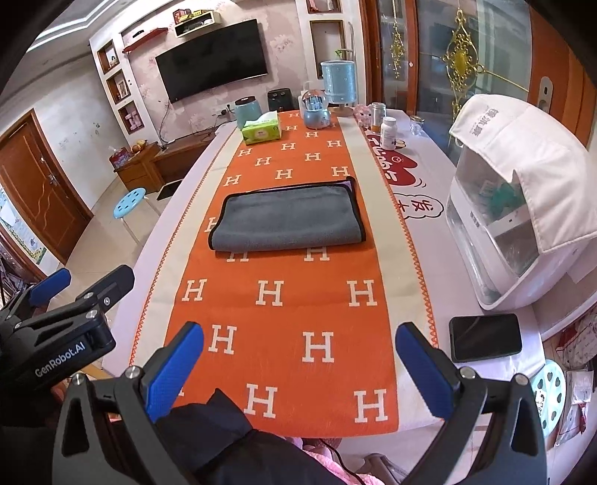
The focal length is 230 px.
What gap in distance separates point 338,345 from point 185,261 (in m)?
0.352

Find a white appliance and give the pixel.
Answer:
(514, 208)

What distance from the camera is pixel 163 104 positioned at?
1807mm

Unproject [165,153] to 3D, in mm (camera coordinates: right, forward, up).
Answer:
(-1446, 1979, 1115)

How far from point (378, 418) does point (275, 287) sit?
0.262 metres

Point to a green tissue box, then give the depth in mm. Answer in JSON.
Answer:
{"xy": [261, 128], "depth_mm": 703}

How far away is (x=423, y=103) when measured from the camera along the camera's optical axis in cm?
69.2

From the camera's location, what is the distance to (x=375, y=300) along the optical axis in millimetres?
342

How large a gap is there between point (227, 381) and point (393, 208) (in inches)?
18.03

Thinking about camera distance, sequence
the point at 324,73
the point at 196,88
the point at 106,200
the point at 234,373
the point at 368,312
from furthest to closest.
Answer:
the point at 106,200
the point at 196,88
the point at 324,73
the point at 368,312
the point at 234,373

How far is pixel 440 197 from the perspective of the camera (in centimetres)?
46.9

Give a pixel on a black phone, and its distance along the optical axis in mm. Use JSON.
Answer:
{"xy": [485, 335], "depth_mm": 259}

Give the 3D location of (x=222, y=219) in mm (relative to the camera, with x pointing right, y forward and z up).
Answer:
(-169, 480, 81)

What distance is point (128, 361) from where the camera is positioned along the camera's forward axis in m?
0.314

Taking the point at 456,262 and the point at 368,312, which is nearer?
the point at 368,312

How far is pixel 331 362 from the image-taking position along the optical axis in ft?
0.965

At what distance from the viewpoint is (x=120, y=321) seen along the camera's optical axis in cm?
37.1

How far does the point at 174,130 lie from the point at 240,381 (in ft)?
9.285

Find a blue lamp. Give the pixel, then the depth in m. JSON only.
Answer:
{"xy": [337, 87], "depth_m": 0.721}

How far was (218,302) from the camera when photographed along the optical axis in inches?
14.81

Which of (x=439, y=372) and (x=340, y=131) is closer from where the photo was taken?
(x=439, y=372)
